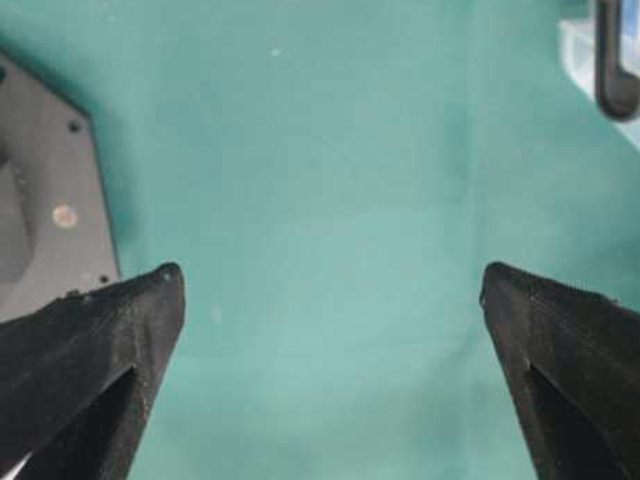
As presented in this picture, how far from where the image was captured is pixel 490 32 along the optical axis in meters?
0.415

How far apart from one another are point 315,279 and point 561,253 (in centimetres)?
13.0

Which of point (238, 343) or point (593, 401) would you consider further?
point (238, 343)

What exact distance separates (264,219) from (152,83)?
0.087 meters

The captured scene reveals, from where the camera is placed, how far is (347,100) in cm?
42.6

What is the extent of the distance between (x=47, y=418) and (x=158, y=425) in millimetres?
407

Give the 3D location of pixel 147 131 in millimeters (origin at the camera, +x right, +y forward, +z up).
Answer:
(-84, 430, 53)

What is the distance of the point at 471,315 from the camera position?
47.9 cm

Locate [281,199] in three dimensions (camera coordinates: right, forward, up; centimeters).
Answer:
(-2.0, 44.6, 2.1)

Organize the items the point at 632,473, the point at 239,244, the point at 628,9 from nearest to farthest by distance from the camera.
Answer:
1. the point at 632,473
2. the point at 628,9
3. the point at 239,244

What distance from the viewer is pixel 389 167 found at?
1.447 ft

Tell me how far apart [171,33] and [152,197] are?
83 millimetres

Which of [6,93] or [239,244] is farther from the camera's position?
[239,244]

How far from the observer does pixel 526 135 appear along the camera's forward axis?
0.437m

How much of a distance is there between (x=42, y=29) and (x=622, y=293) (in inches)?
12.80

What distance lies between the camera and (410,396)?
1.640 ft

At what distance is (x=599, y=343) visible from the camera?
0.368 ft

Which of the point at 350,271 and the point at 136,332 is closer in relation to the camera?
the point at 136,332

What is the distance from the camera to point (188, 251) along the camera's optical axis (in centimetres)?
45.7

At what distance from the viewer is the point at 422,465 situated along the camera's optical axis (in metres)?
0.520

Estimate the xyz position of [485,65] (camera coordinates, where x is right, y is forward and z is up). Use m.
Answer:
(0.079, 0.422, 0.083)

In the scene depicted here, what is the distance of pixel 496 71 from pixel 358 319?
0.149m

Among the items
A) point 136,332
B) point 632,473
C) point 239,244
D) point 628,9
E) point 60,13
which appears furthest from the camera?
point 239,244
